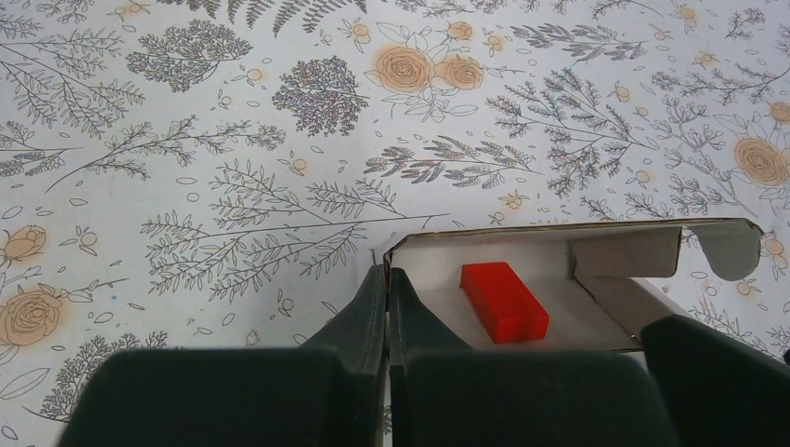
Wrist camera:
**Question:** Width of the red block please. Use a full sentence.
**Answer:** A gripper closing on the red block needs an opening of about 1.1 in.

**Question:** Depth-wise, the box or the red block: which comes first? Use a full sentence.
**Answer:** Weighing the box against the red block for camera distance, the nearer is the red block.

